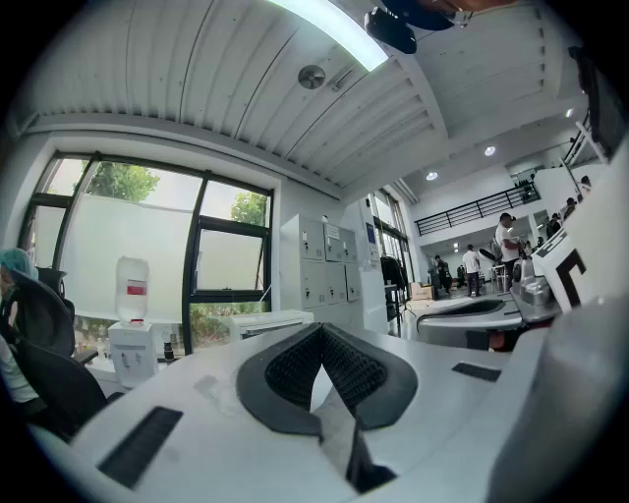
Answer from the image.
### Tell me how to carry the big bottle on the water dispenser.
Upright, with both hands.

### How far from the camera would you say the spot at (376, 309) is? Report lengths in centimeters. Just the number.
183

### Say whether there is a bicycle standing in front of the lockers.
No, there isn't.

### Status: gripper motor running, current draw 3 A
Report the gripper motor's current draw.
The gripper motor is drawing 3 A.

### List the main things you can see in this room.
There are lockers, a water dispenser, large windows, black chairs, a railing, a ceiling light and several people.

